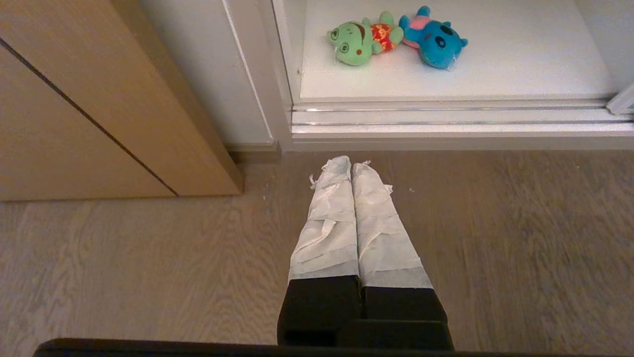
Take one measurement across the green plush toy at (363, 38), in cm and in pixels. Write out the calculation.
Real size ≈ 17.5 cm
Endpoints: (335, 50), (397, 26)
Size in pixels = √((397 − 335)² + (50 − 26)²) = 66 px
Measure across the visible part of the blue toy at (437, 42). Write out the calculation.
Real size ≈ 15.3 cm
Endpoints: (412, 19), (455, 59)
Size in pixels = √((455 − 412)² + (59 − 19)²) = 59 px
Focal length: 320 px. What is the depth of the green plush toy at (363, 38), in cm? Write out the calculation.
Depth = focal length × real size / size in pixels = 320 × 17.5 / 66 = 84.8 cm
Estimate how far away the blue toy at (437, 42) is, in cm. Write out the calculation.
Depth = focal length × real size / size in pixels = 320 × 15.3 / 59 = 83.0 cm
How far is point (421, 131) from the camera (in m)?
0.773
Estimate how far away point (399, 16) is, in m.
0.923
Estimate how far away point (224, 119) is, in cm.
69.8
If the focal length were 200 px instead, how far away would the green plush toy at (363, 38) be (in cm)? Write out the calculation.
Depth = focal length × real size / size in pixels = 200 × 17.5 / 66 = 53.0 cm
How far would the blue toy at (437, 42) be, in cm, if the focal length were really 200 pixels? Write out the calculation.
Depth = focal length × real size / size in pixels = 200 × 15.3 / 59 = 51.9 cm
